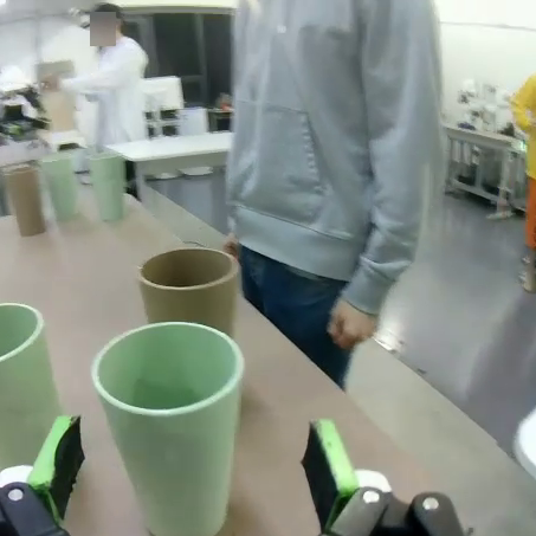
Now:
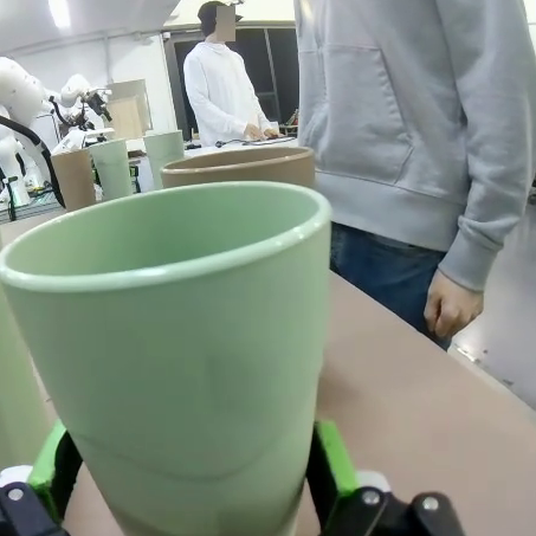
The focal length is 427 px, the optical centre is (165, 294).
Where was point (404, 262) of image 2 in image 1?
[312, 289]
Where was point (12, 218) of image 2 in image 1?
out of view
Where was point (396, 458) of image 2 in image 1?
[291, 457]
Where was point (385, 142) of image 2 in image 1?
[302, 191]
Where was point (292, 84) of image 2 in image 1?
[222, 69]
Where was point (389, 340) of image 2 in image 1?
[292, 368]
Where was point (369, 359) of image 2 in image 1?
[276, 384]
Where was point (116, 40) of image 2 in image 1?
[47, 19]
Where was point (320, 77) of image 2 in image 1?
[251, 127]
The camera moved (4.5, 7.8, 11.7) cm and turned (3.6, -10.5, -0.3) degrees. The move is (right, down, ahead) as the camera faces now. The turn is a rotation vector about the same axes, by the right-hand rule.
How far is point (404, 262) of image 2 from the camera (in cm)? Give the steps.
Same point in image 1: (312, 289)
Lens distortion: too large to triangulate
Estimated depth ≈ 54.1 cm
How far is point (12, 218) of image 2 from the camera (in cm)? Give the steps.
Same point in image 1: out of view, so can't triangulate
Estimated depth ≈ 235.2 cm
